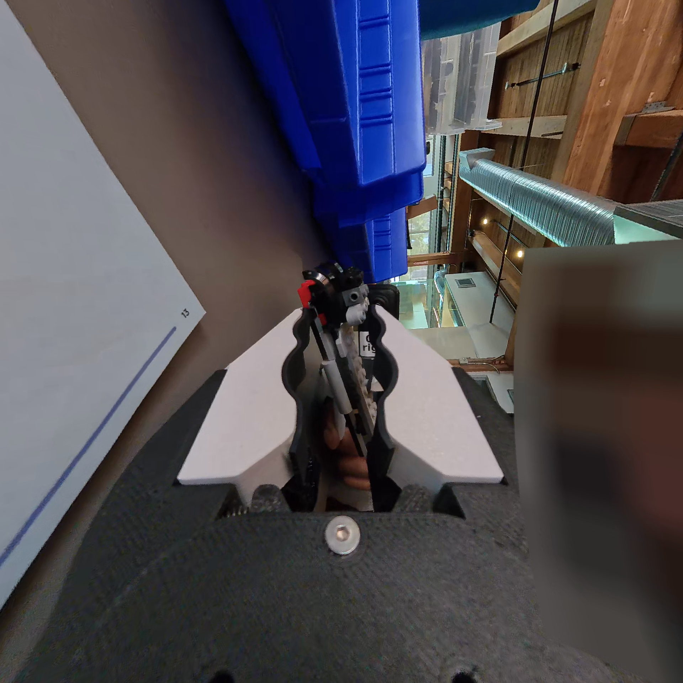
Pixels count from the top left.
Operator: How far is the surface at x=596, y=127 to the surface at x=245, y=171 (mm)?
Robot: About 4158 mm apart.
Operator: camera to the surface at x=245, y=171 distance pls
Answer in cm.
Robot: Close to 15.0 cm.
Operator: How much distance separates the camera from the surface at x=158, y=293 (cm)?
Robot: 8.6 cm or so.
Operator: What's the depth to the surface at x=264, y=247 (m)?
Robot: Maybe 0.169 m.
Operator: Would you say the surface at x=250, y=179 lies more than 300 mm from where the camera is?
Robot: nope
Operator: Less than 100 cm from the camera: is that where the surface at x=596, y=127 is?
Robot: nope
